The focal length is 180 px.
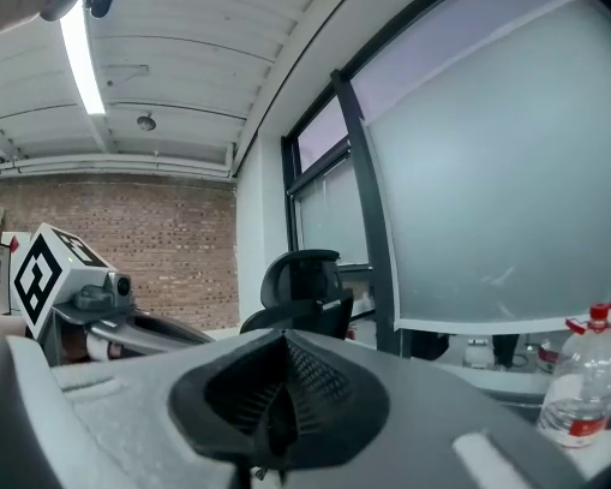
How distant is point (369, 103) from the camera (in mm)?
1020

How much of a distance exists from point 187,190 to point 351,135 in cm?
237.1

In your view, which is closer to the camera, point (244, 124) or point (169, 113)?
point (169, 113)

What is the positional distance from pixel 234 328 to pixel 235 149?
2557mm

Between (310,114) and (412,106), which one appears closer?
(412,106)

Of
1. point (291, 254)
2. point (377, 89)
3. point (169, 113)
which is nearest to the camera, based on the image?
point (291, 254)

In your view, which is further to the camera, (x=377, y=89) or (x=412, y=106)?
(x=377, y=89)

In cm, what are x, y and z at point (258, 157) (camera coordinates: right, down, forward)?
(-48.5, -92.5, 177.4)

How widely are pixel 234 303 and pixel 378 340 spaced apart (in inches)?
84.89

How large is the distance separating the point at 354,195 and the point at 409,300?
0.723 metres

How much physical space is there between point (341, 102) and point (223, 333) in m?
2.975

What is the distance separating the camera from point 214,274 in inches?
93.87

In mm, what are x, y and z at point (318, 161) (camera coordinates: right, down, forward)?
(110, -637, 1327)

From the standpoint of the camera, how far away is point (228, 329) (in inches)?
92.80

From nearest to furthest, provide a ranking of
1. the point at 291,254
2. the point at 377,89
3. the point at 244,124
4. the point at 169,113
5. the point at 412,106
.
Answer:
the point at 291,254
the point at 412,106
the point at 377,89
the point at 169,113
the point at 244,124

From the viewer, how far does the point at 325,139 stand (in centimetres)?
146.5

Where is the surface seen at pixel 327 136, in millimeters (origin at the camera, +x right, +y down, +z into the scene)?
(205, -942, 1450)

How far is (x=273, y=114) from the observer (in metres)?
1.540

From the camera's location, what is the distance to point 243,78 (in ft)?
4.174

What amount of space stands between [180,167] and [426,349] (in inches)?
131.17

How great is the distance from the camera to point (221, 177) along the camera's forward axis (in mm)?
2404

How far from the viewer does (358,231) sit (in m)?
1.164

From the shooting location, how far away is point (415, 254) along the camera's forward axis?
85.3 centimetres
